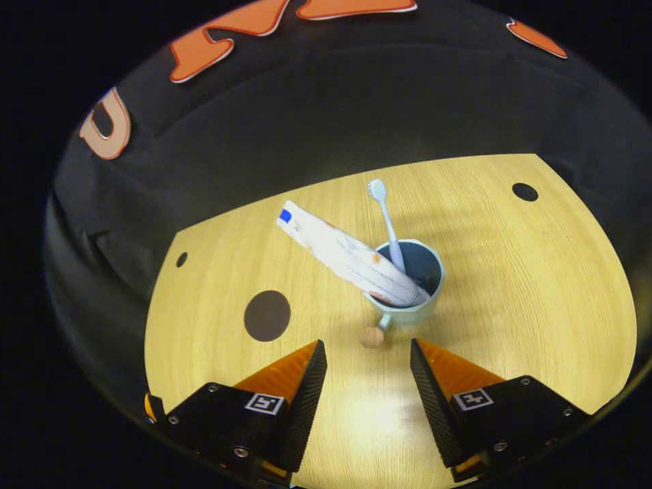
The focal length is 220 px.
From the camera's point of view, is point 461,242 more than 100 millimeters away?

Yes.

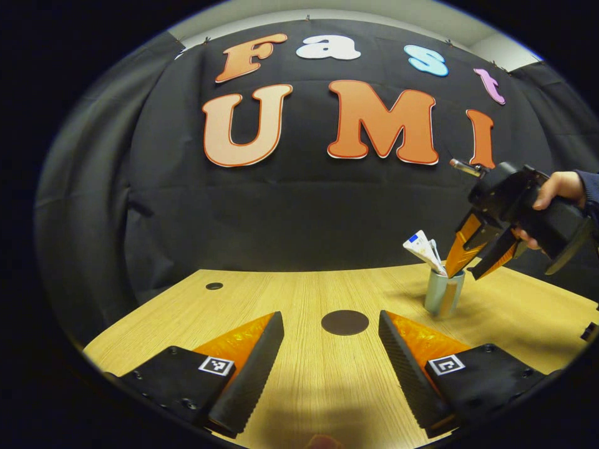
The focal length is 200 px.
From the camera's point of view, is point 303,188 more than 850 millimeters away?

No.

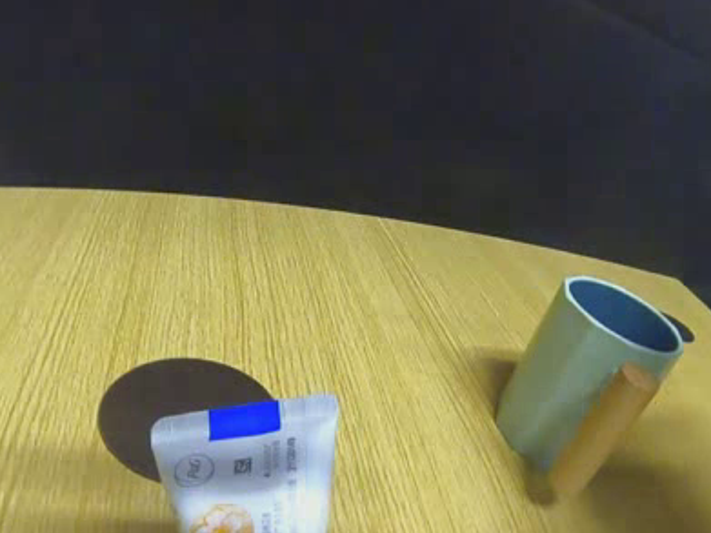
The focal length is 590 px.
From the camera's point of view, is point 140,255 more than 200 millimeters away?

Yes.

